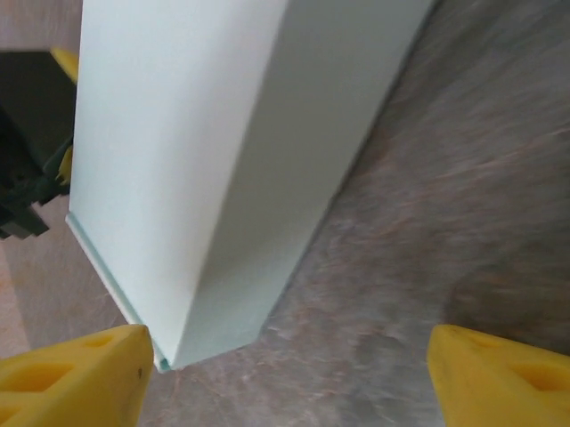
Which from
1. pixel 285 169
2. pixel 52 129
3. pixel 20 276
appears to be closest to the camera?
pixel 285 169

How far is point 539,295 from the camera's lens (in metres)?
0.08

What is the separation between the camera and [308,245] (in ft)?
0.42

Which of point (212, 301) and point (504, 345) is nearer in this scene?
point (504, 345)

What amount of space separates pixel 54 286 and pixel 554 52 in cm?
44.5

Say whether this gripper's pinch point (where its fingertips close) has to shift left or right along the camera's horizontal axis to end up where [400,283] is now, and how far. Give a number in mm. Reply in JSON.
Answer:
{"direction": "right", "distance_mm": 34}

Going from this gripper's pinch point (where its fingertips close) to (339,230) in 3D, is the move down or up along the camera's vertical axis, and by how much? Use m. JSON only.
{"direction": "up", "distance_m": 0.028}

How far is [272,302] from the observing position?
0.14 meters

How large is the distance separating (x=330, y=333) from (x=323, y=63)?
91 millimetres

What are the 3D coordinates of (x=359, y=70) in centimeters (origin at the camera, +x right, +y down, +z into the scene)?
(1.8, -3.6, 9.0)

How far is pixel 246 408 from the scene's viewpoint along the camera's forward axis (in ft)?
0.55

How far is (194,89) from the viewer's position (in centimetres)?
9.1

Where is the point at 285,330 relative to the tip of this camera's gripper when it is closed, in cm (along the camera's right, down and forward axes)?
(-0.2, 1.4, 4.9)

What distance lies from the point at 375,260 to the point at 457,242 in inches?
1.02

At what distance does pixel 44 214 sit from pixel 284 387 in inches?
13.18

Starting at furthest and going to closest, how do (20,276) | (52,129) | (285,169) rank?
(20,276) → (52,129) → (285,169)

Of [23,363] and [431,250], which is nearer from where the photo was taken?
[23,363]

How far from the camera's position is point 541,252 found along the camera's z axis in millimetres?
81

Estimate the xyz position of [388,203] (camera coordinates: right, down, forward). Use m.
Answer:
(0.030, -0.002, 0.105)

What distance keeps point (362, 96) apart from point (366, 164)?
2.1 centimetres

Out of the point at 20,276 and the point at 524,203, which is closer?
the point at 524,203

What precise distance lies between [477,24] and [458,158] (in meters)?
0.03

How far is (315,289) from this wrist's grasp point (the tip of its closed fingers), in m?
0.04

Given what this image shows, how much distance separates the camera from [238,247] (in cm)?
10.6

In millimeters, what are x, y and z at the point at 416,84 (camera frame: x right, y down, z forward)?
(35, -34, 95)

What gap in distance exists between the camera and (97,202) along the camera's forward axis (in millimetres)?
146

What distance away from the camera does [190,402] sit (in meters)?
0.20
